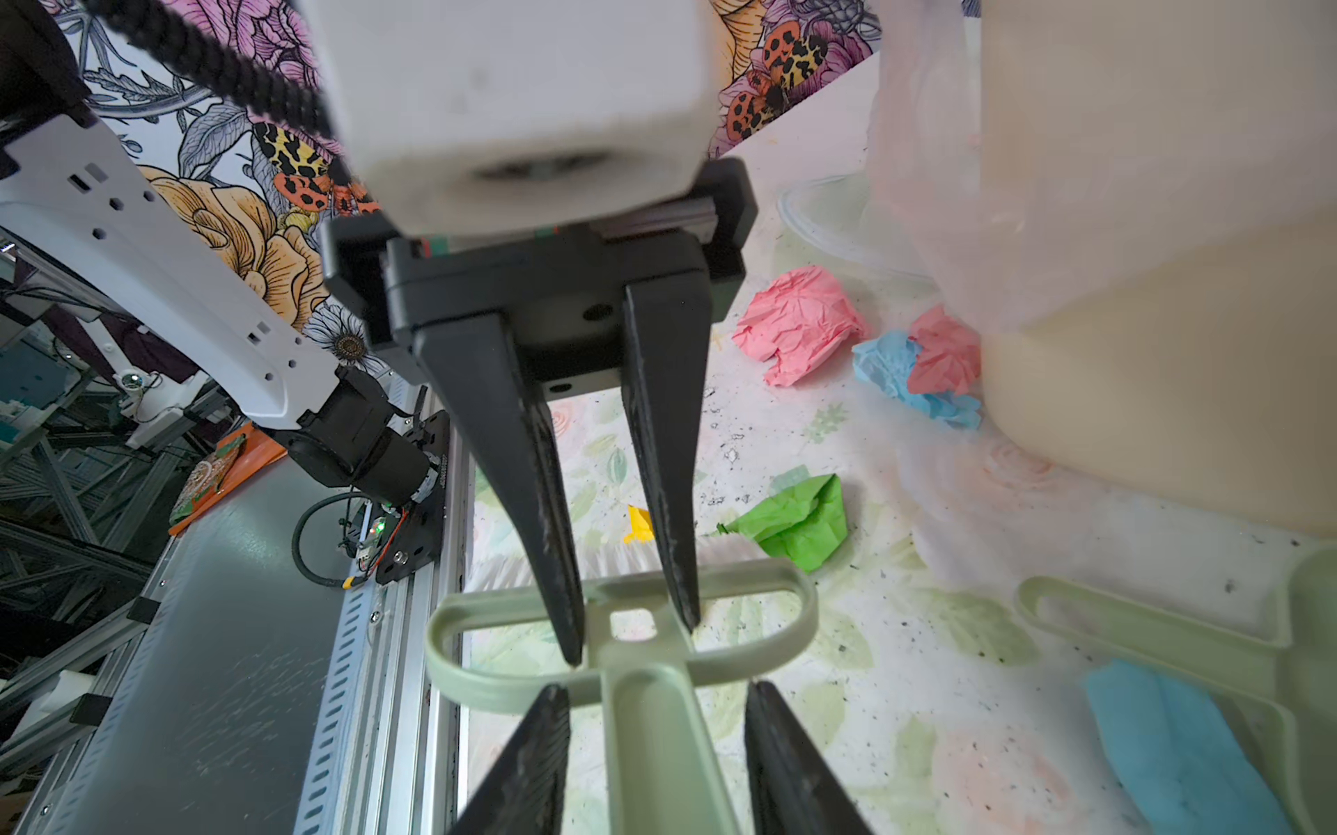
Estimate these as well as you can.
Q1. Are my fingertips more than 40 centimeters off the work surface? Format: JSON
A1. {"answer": false}

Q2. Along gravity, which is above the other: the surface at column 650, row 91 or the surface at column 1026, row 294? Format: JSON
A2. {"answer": "surface at column 650, row 91"}

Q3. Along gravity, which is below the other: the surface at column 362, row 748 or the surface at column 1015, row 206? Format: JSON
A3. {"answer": "surface at column 362, row 748"}

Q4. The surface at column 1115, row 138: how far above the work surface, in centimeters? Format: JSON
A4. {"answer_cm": 18.7}

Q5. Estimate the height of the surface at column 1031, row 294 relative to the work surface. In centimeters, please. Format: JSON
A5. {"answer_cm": 15.0}

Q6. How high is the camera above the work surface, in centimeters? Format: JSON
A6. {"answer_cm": 27.5}

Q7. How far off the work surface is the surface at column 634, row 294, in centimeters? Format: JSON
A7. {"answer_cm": 22.1}

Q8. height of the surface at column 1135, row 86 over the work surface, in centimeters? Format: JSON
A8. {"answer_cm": 19.8}

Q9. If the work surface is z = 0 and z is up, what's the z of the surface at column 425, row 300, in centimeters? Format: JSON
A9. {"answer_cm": 24.2}

